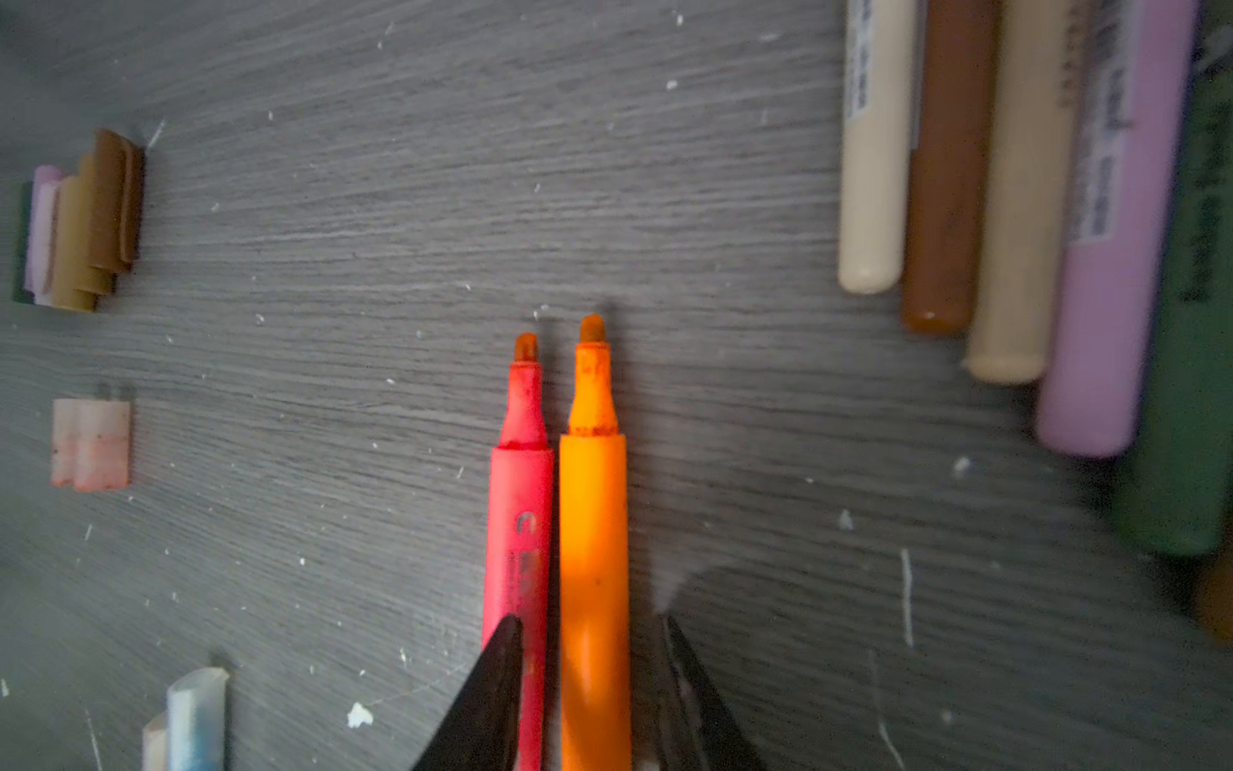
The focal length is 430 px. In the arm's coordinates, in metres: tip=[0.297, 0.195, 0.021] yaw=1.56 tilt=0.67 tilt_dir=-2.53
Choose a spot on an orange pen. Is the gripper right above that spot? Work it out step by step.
Orange pen: pixel (593, 520)
Spot straight below the gripper: (598, 635)
Error right in the picture ≈ 0.002 m
Error up in the picture ≈ 0.025 m
Picture right, in the arm's axes = (cos(yaw), sin(yaw)) = (cos(1.56), sin(1.56)) = (0.011, 1.000)
Picture up, in the arm's axes = (-sin(yaw), cos(yaw)) = (-1.000, 0.011)
Move = error right * picture right + error up * picture up = 0.002 * (0.011, 1.000) + 0.025 * (-1.000, 0.011) = (-0.025, 0.002) m
New position = tip + move = (0.297, 0.195) + (-0.025, 0.002) = (0.272, 0.197) m
Length of the move = sqrt((-0.025)^2 + 0.002^2) = 0.025 m
Lined up (within 0.02 m)? 0.025 >= 0.02, so no
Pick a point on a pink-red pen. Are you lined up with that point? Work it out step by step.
Pink-red pen: pixel (521, 535)
Spot straight below the gripper: (598, 635)
Error right in the picture ≈ -0.016 m
Error up in the picture ≈ 0.020 m
Picture right, in the arm's axes = (cos(yaw), sin(yaw)) = (cos(1.56), sin(1.56)) = (0.011, 1.000)
Picture up, in the arm's axes = (-sin(yaw), cos(yaw)) = (-1.000, 0.011)
Move = error right * picture right + error up * picture up = -0.016 * (0.011, 1.000) + 0.020 * (-1.000, 0.011) = (-0.020, -0.016) m
New position = tip + move = (0.297, 0.195) + (-0.020, -0.016) = (0.277, 0.179) m
Length of the move = sqrt((-0.020)^2 + (-0.016)^2) = 0.026 m
Lined up (within 0.02 m)? 0.026 >= 0.02, so no
